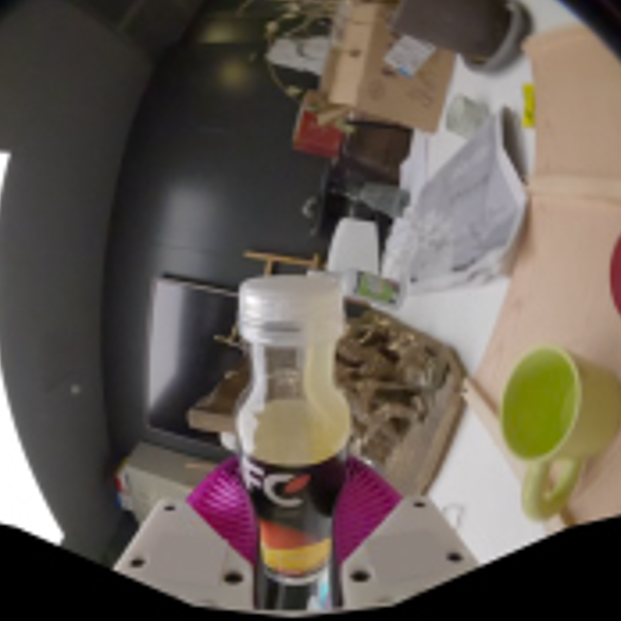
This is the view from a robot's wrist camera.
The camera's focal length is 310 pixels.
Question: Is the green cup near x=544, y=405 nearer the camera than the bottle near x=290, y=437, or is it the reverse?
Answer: The bottle.

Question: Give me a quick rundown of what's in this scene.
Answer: A gripper with magenta ribbed fingers is holding a clear bottle with a black label, and the view looks rotated sideways. Around it are a green mug, a cardboard box, a crumpled printed sheet or bag and a tray of brown, dried-looking material on a white surface. A dark wall fills much of the left side.

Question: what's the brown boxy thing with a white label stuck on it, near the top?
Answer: It's a cardboard box.

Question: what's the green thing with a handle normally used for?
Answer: Drinking hot or cold beverages

